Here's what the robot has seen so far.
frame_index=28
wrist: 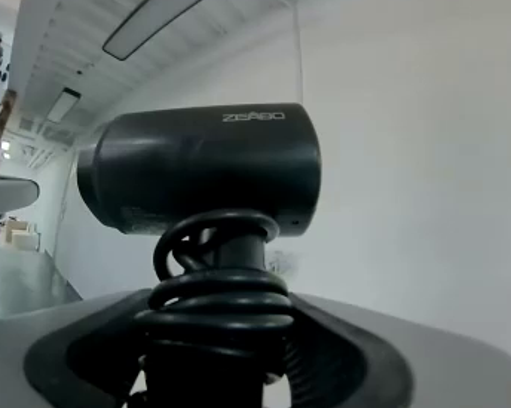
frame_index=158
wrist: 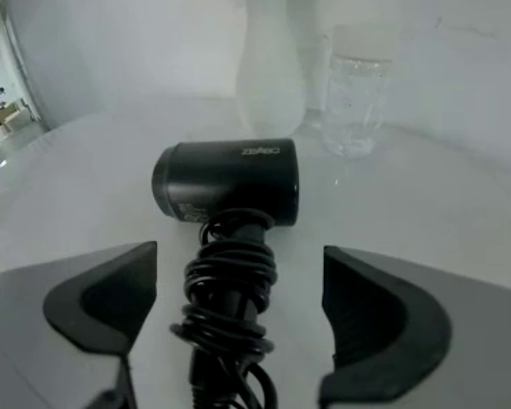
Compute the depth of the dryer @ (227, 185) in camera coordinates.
15 centimetres

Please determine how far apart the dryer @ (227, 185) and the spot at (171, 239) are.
9 centimetres

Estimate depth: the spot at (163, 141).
30 centimetres

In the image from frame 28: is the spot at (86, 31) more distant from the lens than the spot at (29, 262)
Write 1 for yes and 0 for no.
0

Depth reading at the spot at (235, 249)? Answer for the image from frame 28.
10 centimetres

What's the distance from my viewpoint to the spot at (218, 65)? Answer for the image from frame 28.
139 centimetres

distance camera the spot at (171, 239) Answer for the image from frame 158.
19 centimetres

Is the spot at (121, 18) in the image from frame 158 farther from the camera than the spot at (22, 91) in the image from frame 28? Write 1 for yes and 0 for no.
0

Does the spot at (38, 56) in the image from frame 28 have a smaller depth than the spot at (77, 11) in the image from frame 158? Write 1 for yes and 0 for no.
0

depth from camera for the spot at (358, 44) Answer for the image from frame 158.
16 centimetres

